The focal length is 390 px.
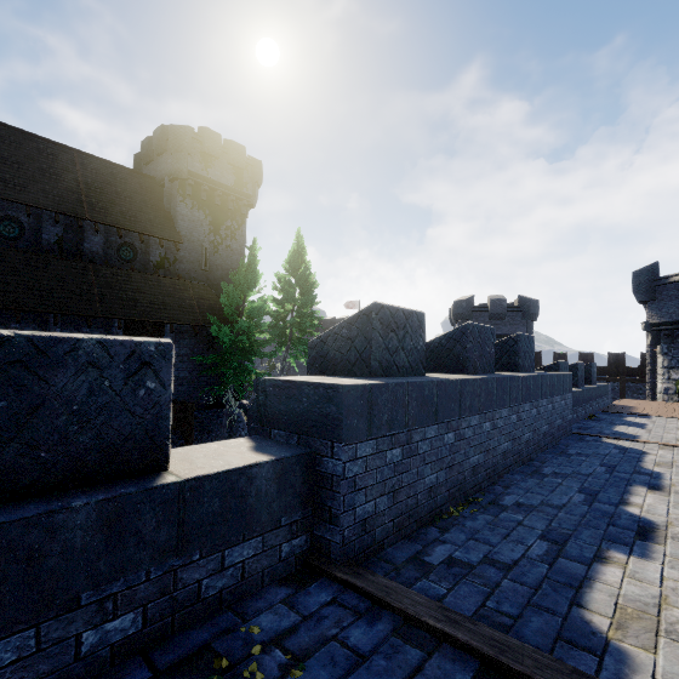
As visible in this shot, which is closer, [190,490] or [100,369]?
[100,369]

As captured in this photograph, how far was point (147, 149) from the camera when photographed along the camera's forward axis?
29680 mm

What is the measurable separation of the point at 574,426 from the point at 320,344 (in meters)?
10.4

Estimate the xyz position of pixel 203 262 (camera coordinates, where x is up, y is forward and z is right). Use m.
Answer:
(5.79, 29.21, -10.36)

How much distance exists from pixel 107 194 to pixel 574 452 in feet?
95.1

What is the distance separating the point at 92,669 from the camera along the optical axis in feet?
7.35

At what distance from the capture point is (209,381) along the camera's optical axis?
26.2 metres

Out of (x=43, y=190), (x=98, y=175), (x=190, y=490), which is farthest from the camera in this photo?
(x=98, y=175)

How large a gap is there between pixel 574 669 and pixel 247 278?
24020mm

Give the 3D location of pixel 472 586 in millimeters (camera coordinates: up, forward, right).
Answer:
(-2126, 3336, 1138)

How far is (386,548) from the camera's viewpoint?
12.9 feet

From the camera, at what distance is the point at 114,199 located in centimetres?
2551

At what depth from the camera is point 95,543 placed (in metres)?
2.26

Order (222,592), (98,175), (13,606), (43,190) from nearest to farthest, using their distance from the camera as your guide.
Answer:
(13,606), (222,592), (43,190), (98,175)

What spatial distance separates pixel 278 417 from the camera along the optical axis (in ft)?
13.4

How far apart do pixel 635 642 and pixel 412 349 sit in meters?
3.68

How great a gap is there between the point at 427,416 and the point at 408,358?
111cm

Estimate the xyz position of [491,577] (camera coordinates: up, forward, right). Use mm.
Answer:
(-2157, 3509, 1371)

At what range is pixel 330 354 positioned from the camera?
545 centimetres

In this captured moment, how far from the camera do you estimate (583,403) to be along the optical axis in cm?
1403

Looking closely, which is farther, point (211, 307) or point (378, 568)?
point (211, 307)

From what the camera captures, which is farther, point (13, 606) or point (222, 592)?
point (222, 592)

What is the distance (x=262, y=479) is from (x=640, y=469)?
7636 millimetres
